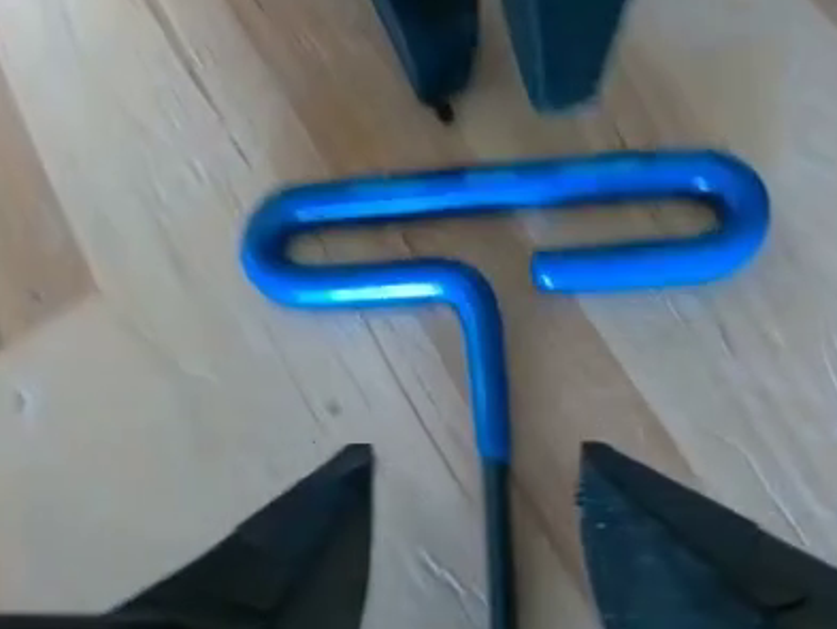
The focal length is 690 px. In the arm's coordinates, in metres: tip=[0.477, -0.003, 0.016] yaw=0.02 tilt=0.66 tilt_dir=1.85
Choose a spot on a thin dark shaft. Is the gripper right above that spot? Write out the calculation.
Thin dark shaft: at (495, 470)
Going straight down, the gripper lands at: (499, 489)
Gap right in the picture ≈ -0.001 m
Gap up in the picture ≈ 0.003 m
Picture right, in the arm's axes = (cos(yaw), sin(yaw)) = (cos(0.02), sin(0.02)) = (1.000, 0.020)
Picture up, in the arm's axes = (-sin(yaw), cos(yaw)) = (-0.020, 1.000)
Move = gap right × picture right + gap up × picture up = -0.001 × (1.000, 0.020) + 0.003 × (-0.020, 1.000) = (-0.001, 0.003) m
New position = tip + move = (0.477, -0.003) + (-0.001, 0.003) = (0.476, 0.000) m
Length of the move = √((-0.001)² + 0.003²) = 0.003 m
Lined up (within 0.02 m)? 0.003 < 0.02, so yes
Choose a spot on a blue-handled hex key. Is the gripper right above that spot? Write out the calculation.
Blue-handled hex key: at (618, 178)
Going straight down, the gripper lands at: (499, 489)
Gap right in the picture ≈ 0.026 m
Gap up in the picture ≈ 0.060 m
Picture right, in the arm's axes = (cos(yaw), sin(yaw)) = (cos(0.02), sin(0.02)) = (1.000, 0.020)
Picture up, in the arm's axes = (-sin(yaw), cos(yaw)) = (-0.020, 1.000)
Move = gap right × picture right + gap up × picture up = 0.026 × (1.000, 0.020) + 0.060 × (-0.020, 1.000) = (0.025, 0.061) m
New position = tip + move = (0.477, -0.003) + (0.025, 0.061) = (0.502, 0.058) m
Length of the move = √(0.025² + 0.061²) = 0.066 m
Lined up (within 0.02 m)? 0.066 ≥ 0.02, so no
